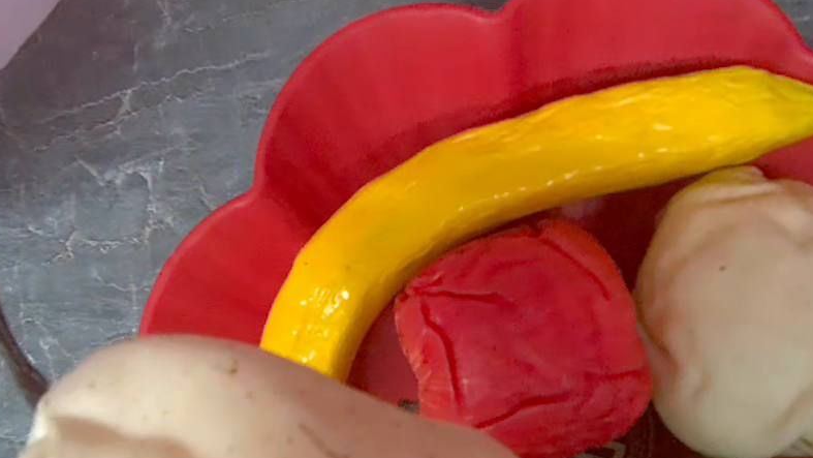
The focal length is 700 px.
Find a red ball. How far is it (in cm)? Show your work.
Position in the image: (520, 334)
Opposite edges: (416, 378), (634, 315)
Span in the image = sqrt((634 - 416)**2 + (378 - 315)**2) = 227 px
Physical span ~ 5.8 cm
Distance = focal length * physical span / span in the image = 700 * 5.8 / 227 = 17.9 cm
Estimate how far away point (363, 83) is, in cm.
21.8
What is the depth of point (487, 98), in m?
0.222
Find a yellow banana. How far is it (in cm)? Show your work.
Position in the image: (630, 135)
Opposite edges: (265, 324), (760, 70)
Span in the image = sqrt((760 - 265)**2 + (324 - 70)**2) = 556 px
Physical span ~ 15.1 cm
Distance = focal length * physical span / span in the image = 700 * 15.1 / 556 = 19.0 cm
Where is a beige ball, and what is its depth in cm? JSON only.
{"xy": [775, 291], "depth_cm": 16.7}
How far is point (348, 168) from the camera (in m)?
0.227
